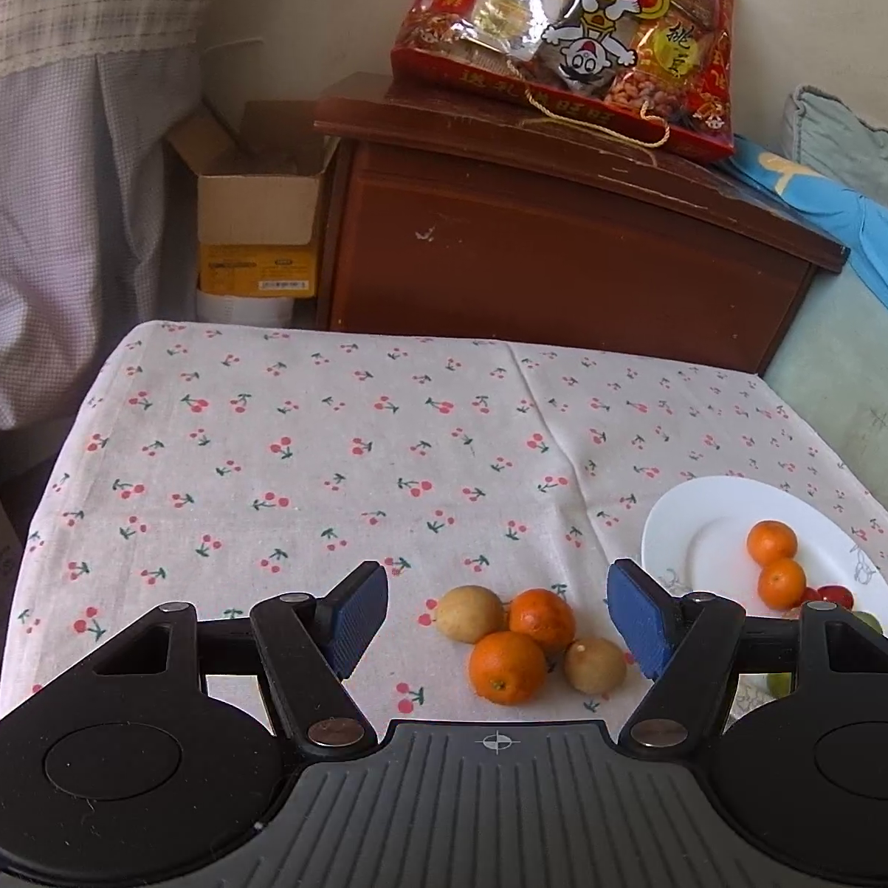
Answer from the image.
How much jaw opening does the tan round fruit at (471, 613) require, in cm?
about 2.8 cm
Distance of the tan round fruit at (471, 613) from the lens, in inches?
about 8.6 in
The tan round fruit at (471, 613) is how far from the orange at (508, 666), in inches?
about 1.1 in
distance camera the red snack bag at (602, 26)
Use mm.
about 445 mm
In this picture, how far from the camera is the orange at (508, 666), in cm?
about 20.1 cm
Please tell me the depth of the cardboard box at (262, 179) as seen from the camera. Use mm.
about 441 mm
